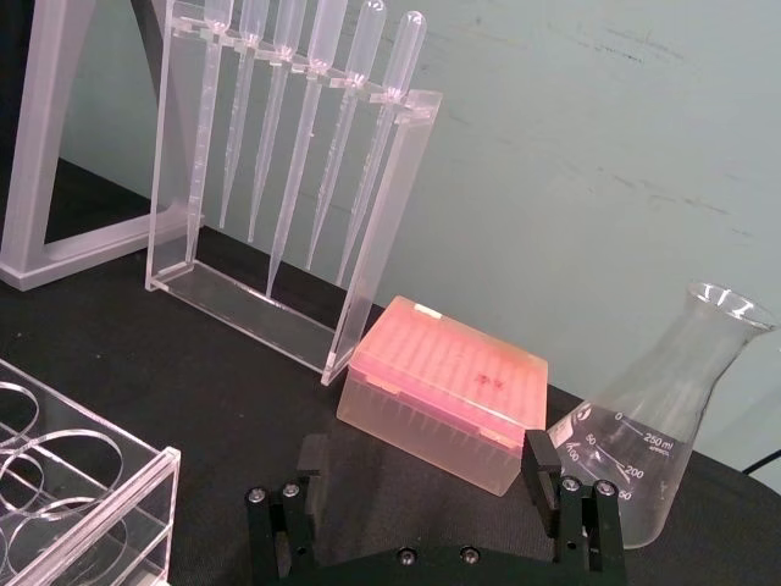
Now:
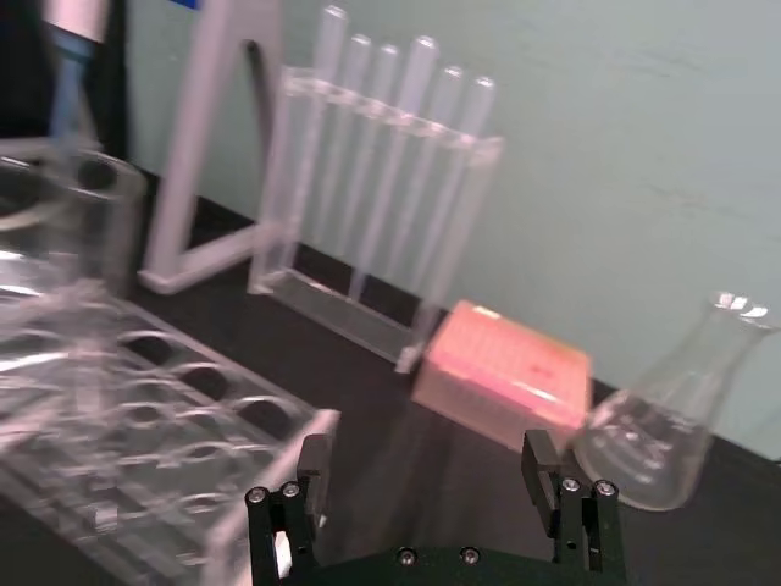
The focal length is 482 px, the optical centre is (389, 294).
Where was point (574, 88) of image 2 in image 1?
[528, 68]
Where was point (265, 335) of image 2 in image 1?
[152, 341]
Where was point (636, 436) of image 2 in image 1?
[604, 459]
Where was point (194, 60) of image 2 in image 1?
out of view
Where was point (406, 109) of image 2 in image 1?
[320, 55]
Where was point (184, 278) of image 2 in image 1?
[50, 272]
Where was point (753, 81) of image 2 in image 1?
[714, 62]
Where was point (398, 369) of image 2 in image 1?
[323, 380]
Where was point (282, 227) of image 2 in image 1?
[180, 208]
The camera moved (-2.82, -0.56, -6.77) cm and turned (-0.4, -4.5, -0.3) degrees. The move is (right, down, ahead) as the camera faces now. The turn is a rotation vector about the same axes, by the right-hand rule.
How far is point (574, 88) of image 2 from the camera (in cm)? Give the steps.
Match in image 1: (528, 68)
Lens distortion: small
Without the rotation = (528, 68) rotated by (0.4, 4.5, 0.3) degrees = (572, 59)
Shift in y = 59 - 88 = -29 px
Pixels from centre = 59 - 294 = -235 px
Depth = (focal length * move down - pixels from centre * move ahead) / shift = (482 * (-0.56) - (-235) * (-6.77)) / (-29) = (-269.92 - 1590.95) / (-29) = -1860.87 / (-29) = 64.2 cm
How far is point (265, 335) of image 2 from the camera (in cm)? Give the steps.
Match in image 1: (152, 341)
Lens distortion: small
Without the rotation = (152, 341) rotated by (0.4, 4.5, 0.3) degrees = (197, 335)
Shift in x = 197 - 265 = -68 px
Pixels from centre = 197 - 389 = -192 px
Depth = (focal length * move right - pixels from centre * move ahead) / shift = (482 * (-2.82) - (-192) * (-6.77)) / (-68) = (-1359.24 - 1299.84) / (-68) = -2659.08 / (-68) = 39.1 cm
